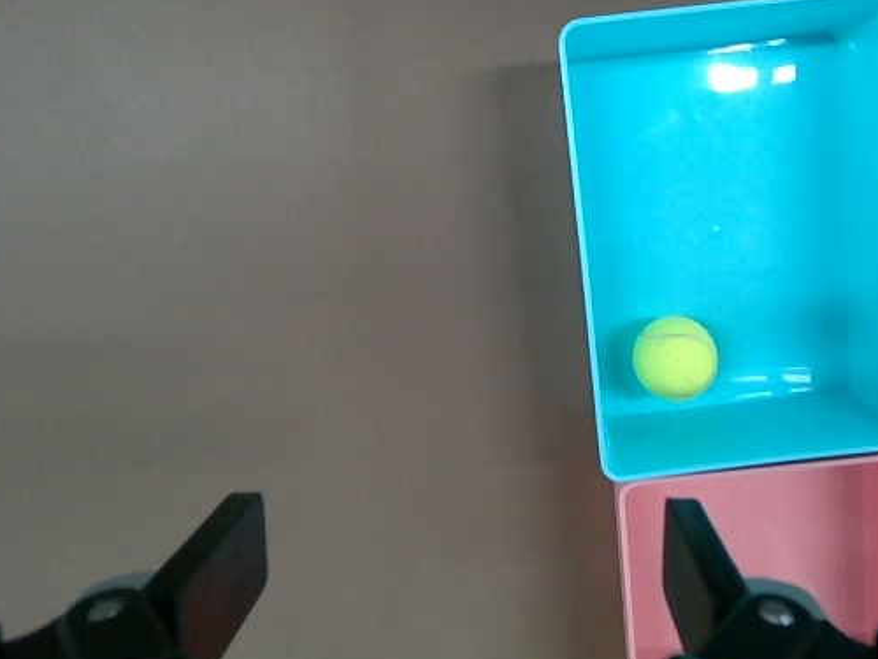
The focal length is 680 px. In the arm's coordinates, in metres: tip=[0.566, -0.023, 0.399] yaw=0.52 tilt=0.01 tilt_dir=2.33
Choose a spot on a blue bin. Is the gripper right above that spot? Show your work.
Blue bin: at (747, 448)
Where the gripper would land: (498, 285)
Offset right in the image ≈ 0.181 m
Offset up in the image ≈ -0.111 m
Image right, in the arm's axes = (cos(yaw), sin(yaw)) = (cos(0.52), sin(0.52)) = (0.868, 0.497)
Image up, in the arm's axes = (-sin(yaw), cos(yaw)) = (-0.497, 0.868)
Move = offset right · image right + offset up · image up = 0.181 · (0.868, 0.497) + (-0.111) · (-0.497, 0.868) = (0.212, -0.006) m
Target = tip + move = (0.566, -0.023) + (0.212, -0.006) = (0.778, -0.029) m
Distance to move = √(0.212² + (-0.006)²) = 0.212 m
Lined up (within 0.02 m)? 0.212 ≥ 0.02, so no
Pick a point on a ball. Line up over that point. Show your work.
Ball: at (676, 357)
Where the gripper would land: (498, 285)
Offset right in the image ≈ 0.134 m
Offset up in the image ≈ -0.048 m
Image right, in the arm's axes = (cos(yaw), sin(yaw)) = (cos(0.52), sin(0.52)) = (0.868, 0.497)
Image up, in the arm's axes = (-sin(yaw), cos(yaw)) = (-0.497, 0.868)
Move = offset right · image right + offset up · image up = 0.134 · (0.868, 0.497) + (-0.048) · (-0.497, 0.868) = (0.140, 0.025) m
Target = tip + move = (0.566, -0.023) + (0.140, 0.025) = (0.706, 0.002) m
Distance to move = √(0.140² + 0.025²) = 0.142 m
Already lined up (within 0.02 m)? 0.142 ≥ 0.02, so no
